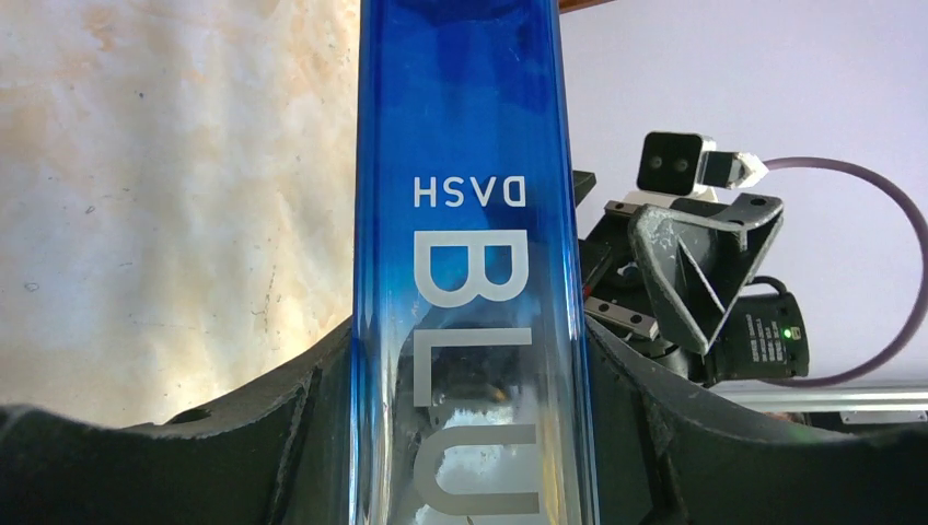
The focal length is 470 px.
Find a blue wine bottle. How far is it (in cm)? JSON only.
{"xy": [472, 443], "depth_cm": 10.7}
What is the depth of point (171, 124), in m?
0.18
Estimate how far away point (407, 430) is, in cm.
10.7
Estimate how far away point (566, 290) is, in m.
0.12
